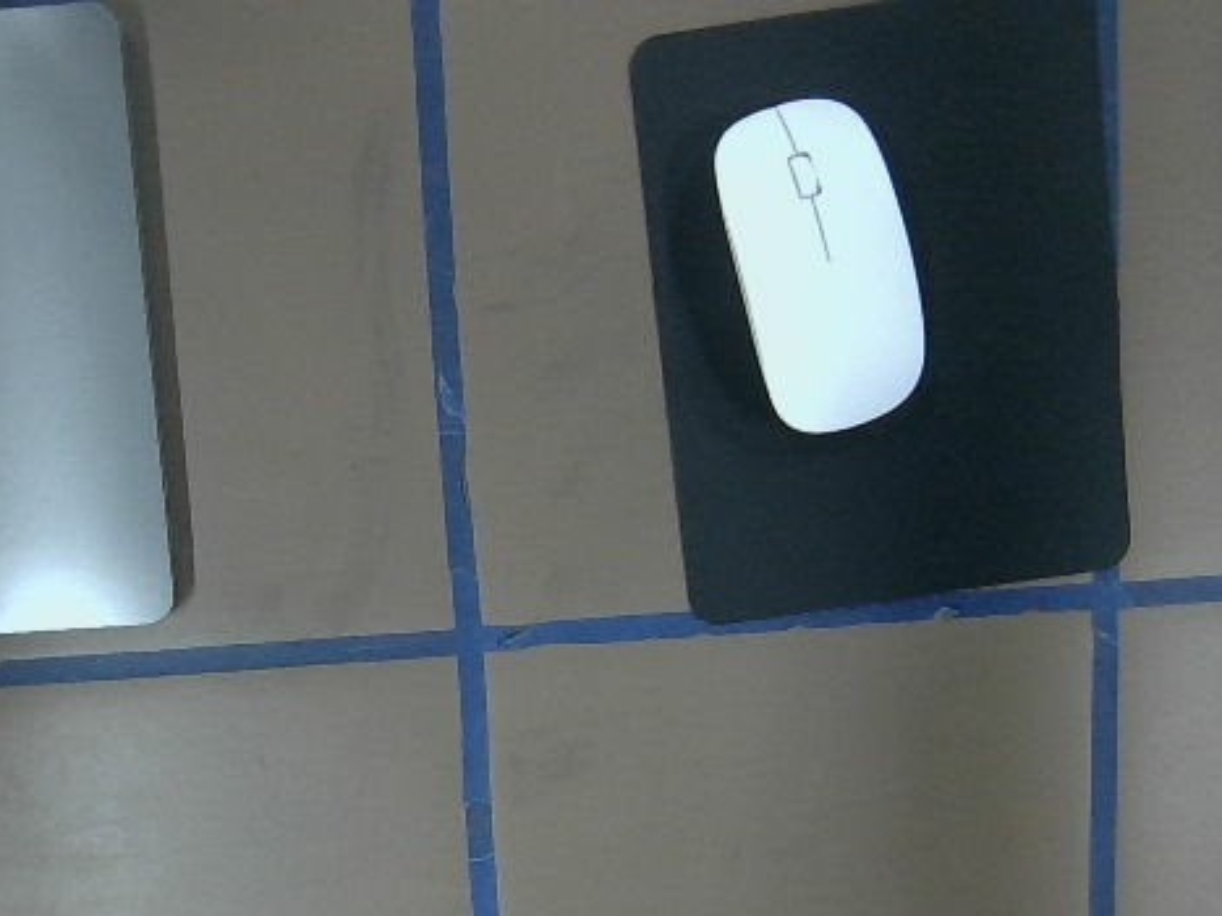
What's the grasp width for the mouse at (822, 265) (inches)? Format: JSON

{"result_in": 2.3}

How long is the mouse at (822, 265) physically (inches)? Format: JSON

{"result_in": 4.4}

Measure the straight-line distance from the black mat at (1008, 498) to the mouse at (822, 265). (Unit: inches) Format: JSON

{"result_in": 4.6}

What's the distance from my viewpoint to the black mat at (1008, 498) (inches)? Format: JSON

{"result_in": 17.5}

